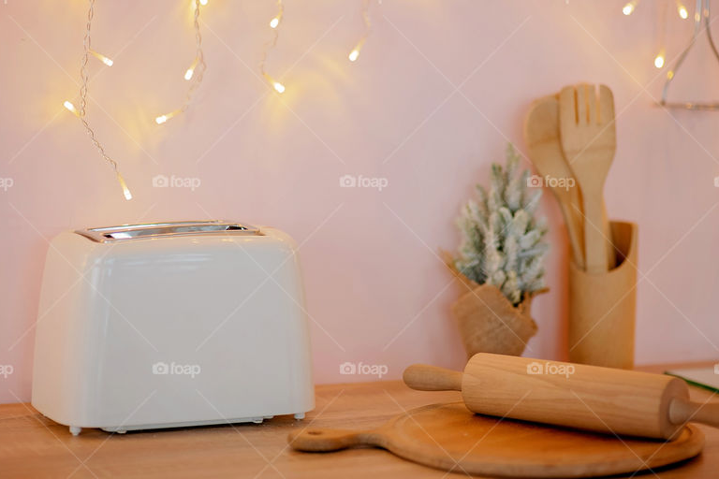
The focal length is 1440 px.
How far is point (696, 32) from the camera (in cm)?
177.6
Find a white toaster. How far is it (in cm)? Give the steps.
Pixel: (170, 327)
Edge pixels: (38, 333), (305, 319)
Size in the image = √((305 − 38)² + (333 − 319)²) = 267 px
Real size ≈ 26.4 cm
Depth = focal length × real size ÷ size in the image = 1440 × 26.4 ÷ 267 = 142.4 cm
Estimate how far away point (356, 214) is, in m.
1.657
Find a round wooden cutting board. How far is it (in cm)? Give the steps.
Pixel: (506, 444)
Edge pixels: (292, 433), (694, 456)
Size in the image = √((694 − 292)² + (456 − 433)²) = 403 px
Real size ≈ 37.5 cm
Depth = focal length × real size ÷ size in the image = 1440 × 37.5 ÷ 403 = 134.0 cm
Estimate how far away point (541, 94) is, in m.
1.726
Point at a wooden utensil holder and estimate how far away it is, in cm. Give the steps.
Pixel: (606, 305)
Edge pixels: (594, 365), (623, 223)
Size in the image = √((623 − 594)² + (365 − 223)²) = 145 px
Real size ≈ 16.6 cm
Depth = focal length × real size ÷ size in the image = 1440 × 16.6 ÷ 145 = 164.9 cm
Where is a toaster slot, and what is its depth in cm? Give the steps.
Pixel: (168, 230)
Edge pixels: (75, 232), (256, 228)
Size in the image = √((256 − 75)² + (232 − 228)²) = 181 px
Real size ≈ 19.1 cm
Depth = focal length × real size ÷ size in the image = 1440 × 19.1 ÷ 181 = 152.0 cm
